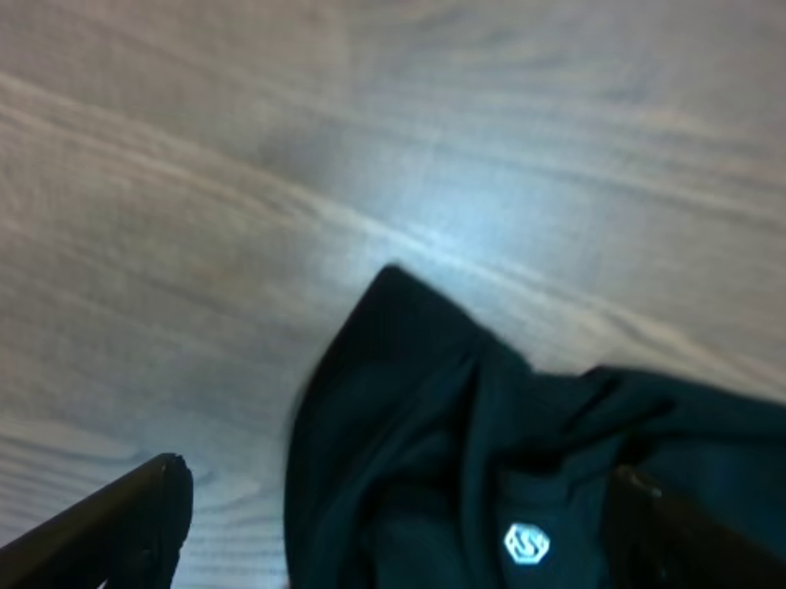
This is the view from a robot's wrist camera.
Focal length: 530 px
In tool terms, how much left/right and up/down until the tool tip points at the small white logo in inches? right 2.3 inches / down 5.5 inches
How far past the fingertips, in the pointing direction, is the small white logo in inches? 4.0 inches
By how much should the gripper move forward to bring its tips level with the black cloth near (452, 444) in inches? 5.8 inches
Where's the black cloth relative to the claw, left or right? right
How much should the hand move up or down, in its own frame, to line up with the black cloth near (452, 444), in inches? down 4.8 inches
